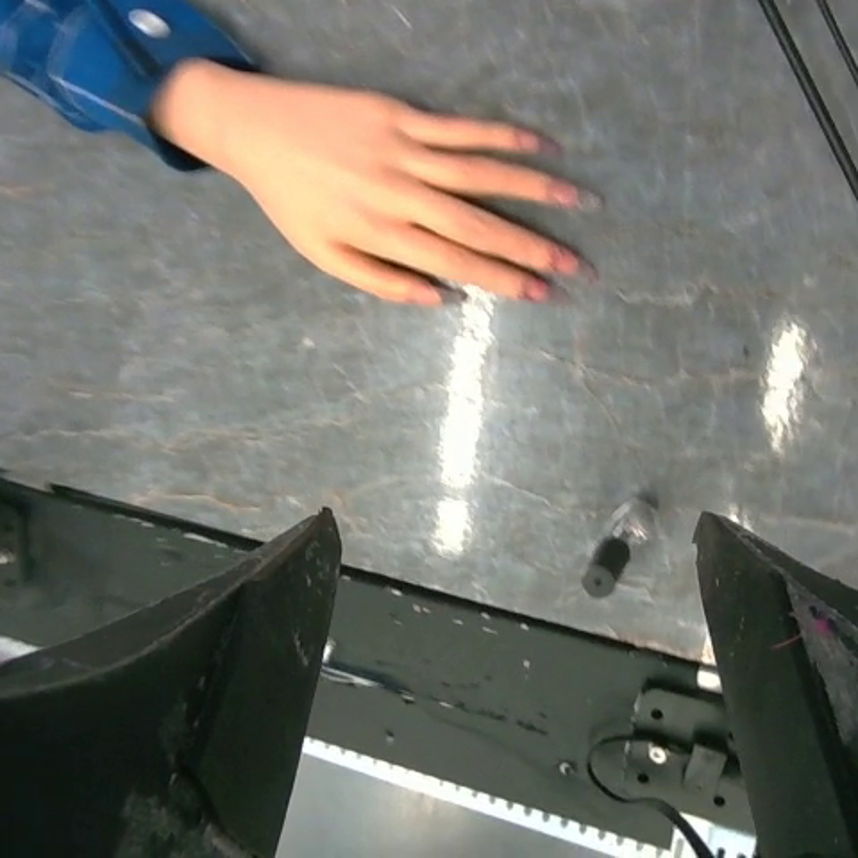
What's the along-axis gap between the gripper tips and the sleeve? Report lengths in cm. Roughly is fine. Roughly 26 centimeters ahead of the tips.
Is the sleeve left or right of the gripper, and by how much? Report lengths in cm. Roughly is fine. 20 centimeters to the left, roughly.
